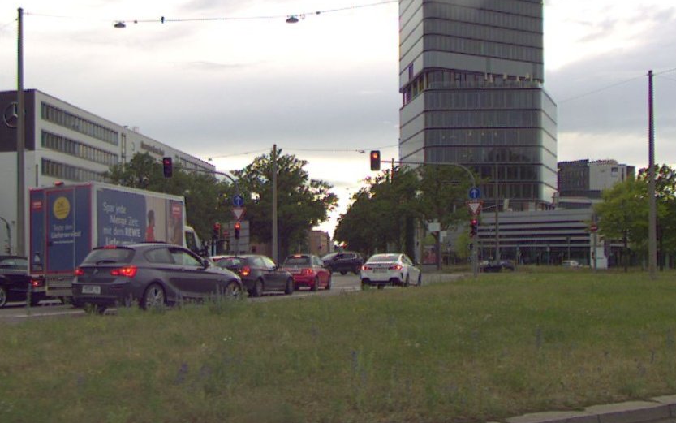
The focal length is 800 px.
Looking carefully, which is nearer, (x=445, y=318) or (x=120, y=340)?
(x=120, y=340)

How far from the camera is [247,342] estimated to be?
864 centimetres

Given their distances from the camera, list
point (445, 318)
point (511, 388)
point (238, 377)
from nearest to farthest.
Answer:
point (238, 377) → point (511, 388) → point (445, 318)

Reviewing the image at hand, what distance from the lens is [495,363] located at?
815 centimetres

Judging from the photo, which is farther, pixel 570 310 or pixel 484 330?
pixel 570 310

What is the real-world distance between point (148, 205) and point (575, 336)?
515 inches

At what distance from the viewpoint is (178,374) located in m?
6.68

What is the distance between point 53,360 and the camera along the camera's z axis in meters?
7.07

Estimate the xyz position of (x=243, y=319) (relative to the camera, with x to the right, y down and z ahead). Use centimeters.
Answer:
(-129, 140, 1069)

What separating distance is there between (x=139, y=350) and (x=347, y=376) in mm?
2259

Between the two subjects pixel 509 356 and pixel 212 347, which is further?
pixel 509 356

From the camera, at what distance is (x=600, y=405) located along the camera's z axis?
717cm

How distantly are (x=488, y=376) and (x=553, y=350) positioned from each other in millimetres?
1773

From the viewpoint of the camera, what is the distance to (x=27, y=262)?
19.1 metres

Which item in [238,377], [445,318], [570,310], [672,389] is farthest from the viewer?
[570,310]

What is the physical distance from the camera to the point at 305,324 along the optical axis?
10.5m

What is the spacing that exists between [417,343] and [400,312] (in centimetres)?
265

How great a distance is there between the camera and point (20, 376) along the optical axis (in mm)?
6314

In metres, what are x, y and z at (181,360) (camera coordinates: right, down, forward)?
(-1.28, 1.17, 6.40)

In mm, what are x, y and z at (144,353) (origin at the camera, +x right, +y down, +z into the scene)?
(-1746, 1228, 6988)

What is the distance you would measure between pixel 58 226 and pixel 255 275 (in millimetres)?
9170

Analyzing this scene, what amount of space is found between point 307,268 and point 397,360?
24715 millimetres

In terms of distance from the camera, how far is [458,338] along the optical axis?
991cm
